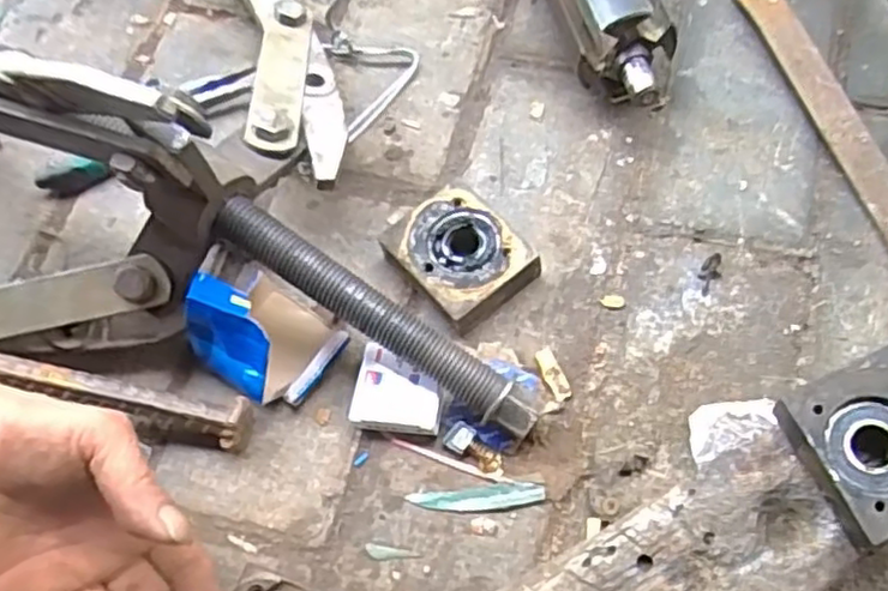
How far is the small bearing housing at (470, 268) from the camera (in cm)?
48.4
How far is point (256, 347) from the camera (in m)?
0.417
